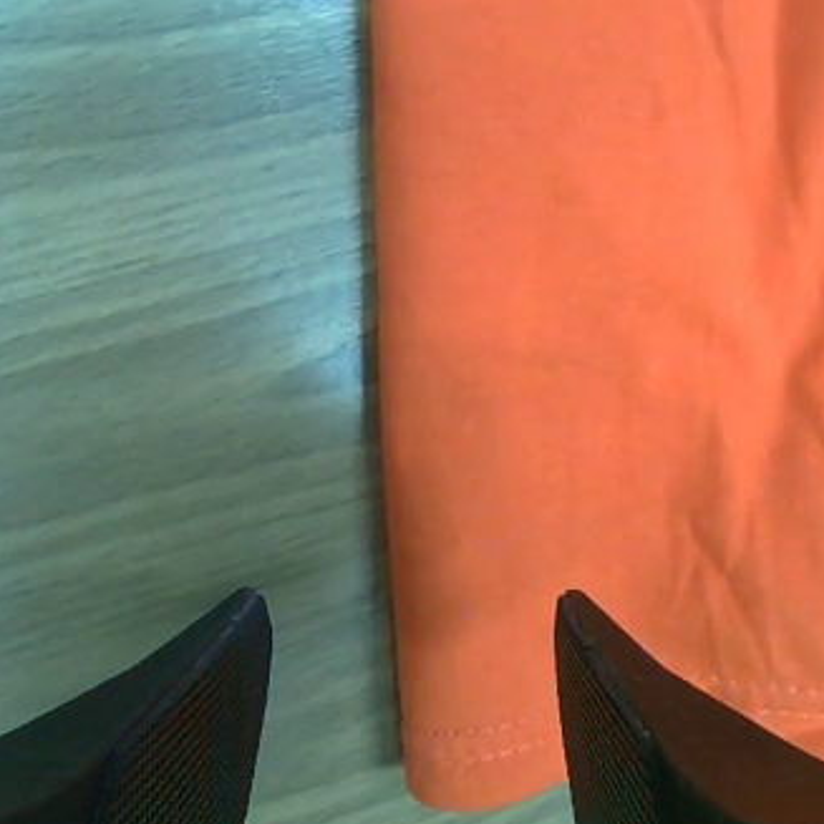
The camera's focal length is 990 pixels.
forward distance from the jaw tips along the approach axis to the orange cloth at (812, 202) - 77 millimetres
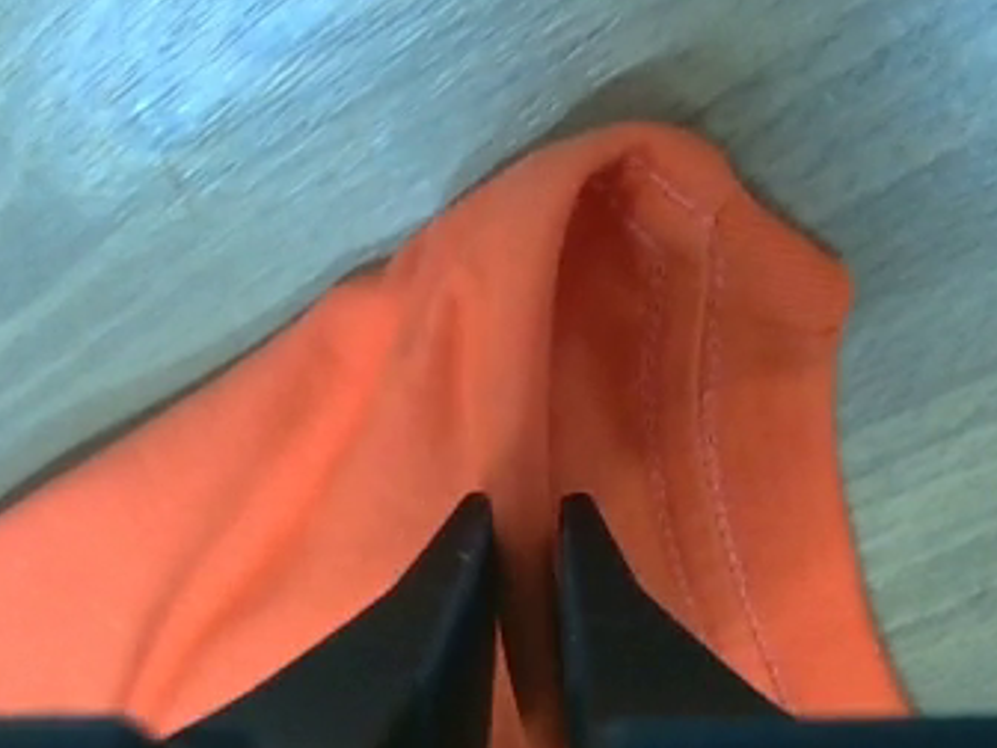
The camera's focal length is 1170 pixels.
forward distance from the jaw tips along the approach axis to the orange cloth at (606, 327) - 23 millimetres
